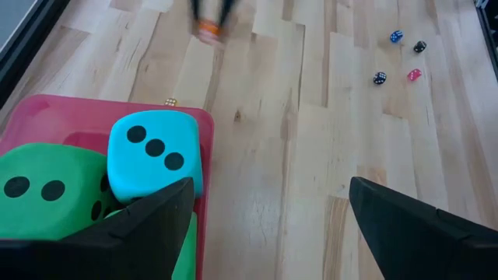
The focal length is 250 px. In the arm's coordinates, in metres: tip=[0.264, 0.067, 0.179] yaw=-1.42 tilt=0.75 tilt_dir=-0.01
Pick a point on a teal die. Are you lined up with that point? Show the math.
Teal die: at (156, 157)
Spot straight below the gripper: (235, 222)
Gap right in the image ≈ -0.079 m
Gap up in the image ≈ 0.047 m
Image right, in the arm's axes = (cos(yaw), sin(yaw)) = (cos(-1.42), sin(-1.42)) = (0.150, -0.989)
Image up, in the arm's axes = (-sin(yaw), cos(yaw)) = (0.989, 0.150)
Move = gap right × image right + gap up × image up = -0.079 × (0.150, -0.989) + 0.047 × (0.989, 0.150) = (0.035, 0.085) m
New position = tip + move = (0.264, 0.067) + (0.035, 0.085) = (0.299, 0.152) m
Distance to move = √(0.035² + 0.085²) = 0.092 m
Lined up (within 0.02 m)? 0.092 ≥ 0.02, so no
